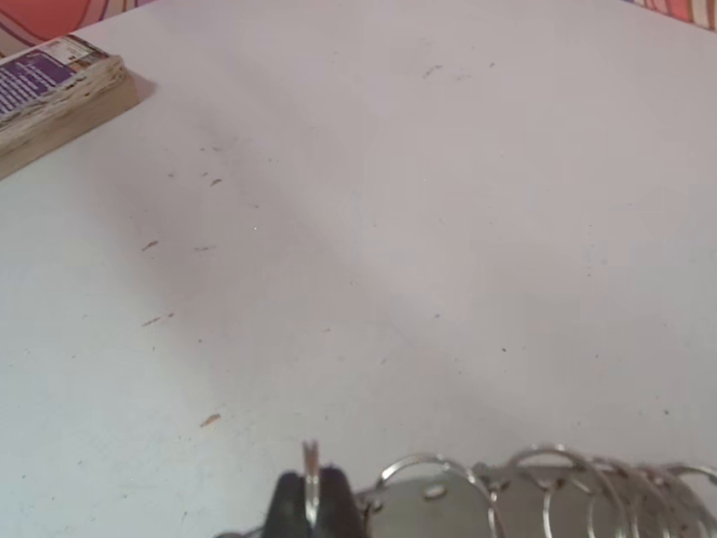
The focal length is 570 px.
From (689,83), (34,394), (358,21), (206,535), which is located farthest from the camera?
(358,21)

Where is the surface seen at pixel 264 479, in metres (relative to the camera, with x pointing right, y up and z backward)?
(-0.043, -0.084, -0.266)

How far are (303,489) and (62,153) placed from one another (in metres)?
0.406

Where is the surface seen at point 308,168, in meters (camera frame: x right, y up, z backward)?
(-0.037, 0.067, -0.395)

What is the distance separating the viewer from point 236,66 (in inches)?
19.06

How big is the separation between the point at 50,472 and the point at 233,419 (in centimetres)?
8.5

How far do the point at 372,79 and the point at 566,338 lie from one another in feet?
0.832

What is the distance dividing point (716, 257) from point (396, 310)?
181 mm

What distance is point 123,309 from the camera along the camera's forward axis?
1.059ft

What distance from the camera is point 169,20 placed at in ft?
1.790

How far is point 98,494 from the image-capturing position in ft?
0.862

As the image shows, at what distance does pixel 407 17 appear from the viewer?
1.744 feet

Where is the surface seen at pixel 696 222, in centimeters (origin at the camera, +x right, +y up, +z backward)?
(19.7, 2.9, -35.7)

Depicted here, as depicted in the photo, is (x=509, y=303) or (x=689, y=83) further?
(x=689, y=83)

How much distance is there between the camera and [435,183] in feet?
1.259

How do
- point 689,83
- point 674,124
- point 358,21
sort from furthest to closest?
1. point 358,21
2. point 689,83
3. point 674,124

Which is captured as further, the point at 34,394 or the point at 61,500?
the point at 34,394

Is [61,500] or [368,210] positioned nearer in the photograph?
[61,500]

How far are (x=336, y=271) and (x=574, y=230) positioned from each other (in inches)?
5.68

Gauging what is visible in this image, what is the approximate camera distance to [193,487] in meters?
0.264

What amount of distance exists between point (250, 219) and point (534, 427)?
197mm

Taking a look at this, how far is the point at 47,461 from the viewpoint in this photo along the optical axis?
27.1 centimetres

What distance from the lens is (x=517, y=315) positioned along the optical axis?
0.317 metres
